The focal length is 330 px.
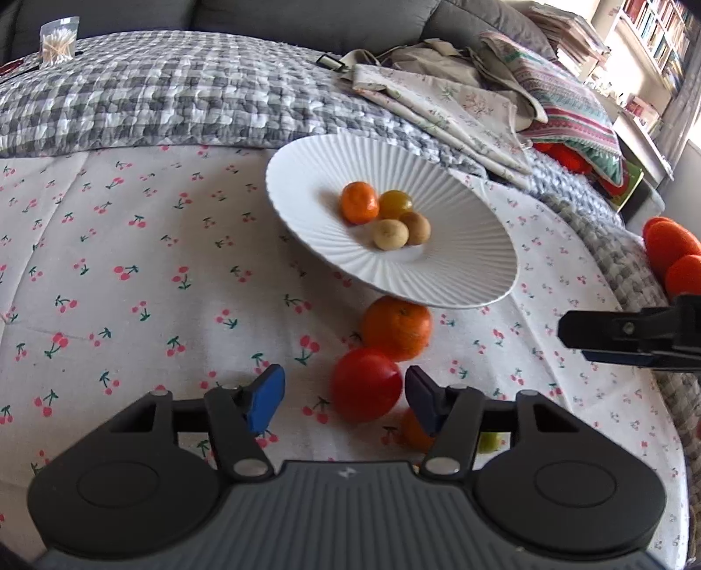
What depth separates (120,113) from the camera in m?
0.23

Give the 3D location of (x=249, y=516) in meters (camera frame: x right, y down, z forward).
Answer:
(-0.017, 0.039, 0.046)

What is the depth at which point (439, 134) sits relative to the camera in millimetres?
381

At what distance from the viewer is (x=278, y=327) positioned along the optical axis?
7.33 inches

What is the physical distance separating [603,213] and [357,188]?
26.96 inches

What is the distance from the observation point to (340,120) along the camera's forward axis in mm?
330

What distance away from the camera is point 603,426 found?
0.681ft

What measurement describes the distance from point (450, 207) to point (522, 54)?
1.881 ft

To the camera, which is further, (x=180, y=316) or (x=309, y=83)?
(x=309, y=83)

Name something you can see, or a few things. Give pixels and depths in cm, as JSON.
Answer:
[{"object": "mandarin", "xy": [359, 202], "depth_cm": 24.5}, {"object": "white ribbed plate", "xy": [306, 175], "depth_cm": 25.4}, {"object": "yellow-green fruit", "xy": [395, 204], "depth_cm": 26.9}, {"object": "red tomato", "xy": [366, 385], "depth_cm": 15.3}, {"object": "grey checked quilt", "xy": [153, 96], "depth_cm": 24.5}]

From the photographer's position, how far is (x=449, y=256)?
266 millimetres

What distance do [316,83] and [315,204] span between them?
224 millimetres

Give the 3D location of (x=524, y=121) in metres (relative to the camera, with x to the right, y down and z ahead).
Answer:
(0.352, -0.339, 0.504)

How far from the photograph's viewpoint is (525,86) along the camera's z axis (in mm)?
508

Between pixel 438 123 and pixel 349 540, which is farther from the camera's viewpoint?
pixel 438 123

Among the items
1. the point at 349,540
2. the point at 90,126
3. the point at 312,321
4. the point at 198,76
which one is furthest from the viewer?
the point at 198,76

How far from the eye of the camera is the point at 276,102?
0.987 feet

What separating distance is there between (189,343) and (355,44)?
77.5cm
